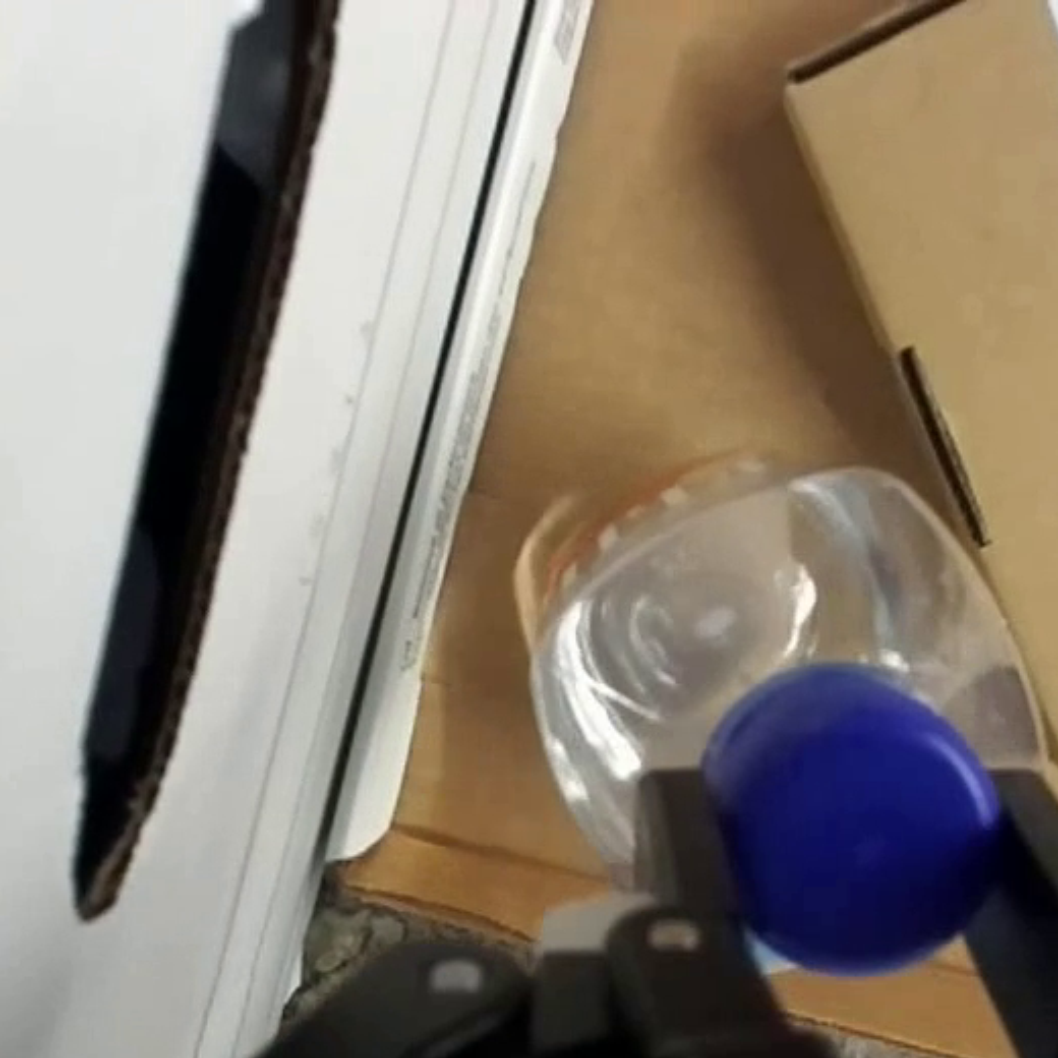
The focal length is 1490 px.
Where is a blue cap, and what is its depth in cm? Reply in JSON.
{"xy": [843, 776], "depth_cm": 14.9}
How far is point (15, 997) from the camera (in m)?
0.136
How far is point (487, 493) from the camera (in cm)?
34.4
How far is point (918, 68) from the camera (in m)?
0.299
